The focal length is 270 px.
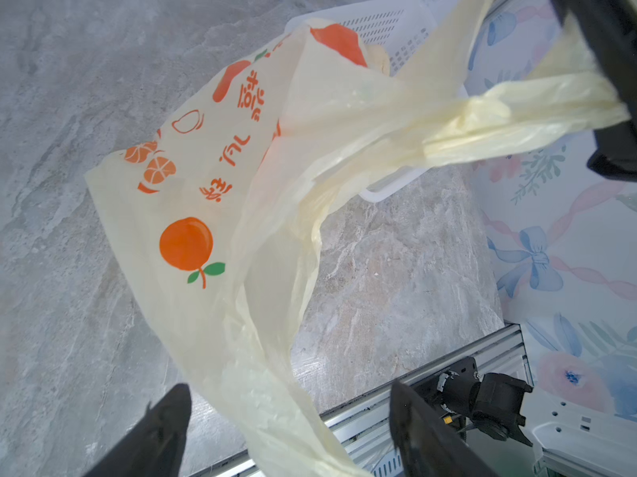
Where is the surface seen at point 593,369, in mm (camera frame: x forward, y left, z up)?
(624, -577, -260)

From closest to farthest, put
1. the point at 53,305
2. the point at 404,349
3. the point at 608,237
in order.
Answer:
the point at 53,305 < the point at 404,349 < the point at 608,237

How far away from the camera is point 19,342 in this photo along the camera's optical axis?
25.1 cm

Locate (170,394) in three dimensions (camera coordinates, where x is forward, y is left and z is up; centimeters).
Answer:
(7.8, 4.6, -4.5)

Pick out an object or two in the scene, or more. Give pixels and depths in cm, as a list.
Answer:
- white perforated basket (390, 28): 52.9 cm

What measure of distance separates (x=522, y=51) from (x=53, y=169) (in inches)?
35.63

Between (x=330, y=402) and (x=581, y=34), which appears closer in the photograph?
(x=581, y=34)

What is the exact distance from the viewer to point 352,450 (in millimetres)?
437

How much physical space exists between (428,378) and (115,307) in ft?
1.800

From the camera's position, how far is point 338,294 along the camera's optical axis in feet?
1.541

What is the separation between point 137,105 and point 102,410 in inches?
14.19

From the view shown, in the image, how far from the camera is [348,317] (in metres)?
0.474

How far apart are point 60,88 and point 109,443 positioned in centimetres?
40.2

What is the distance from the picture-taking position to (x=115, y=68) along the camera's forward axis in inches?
13.14

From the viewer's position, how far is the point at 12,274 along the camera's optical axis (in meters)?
0.256

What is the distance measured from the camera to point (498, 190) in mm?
724

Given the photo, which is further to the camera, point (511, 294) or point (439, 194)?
point (511, 294)

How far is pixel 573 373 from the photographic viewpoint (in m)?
0.651
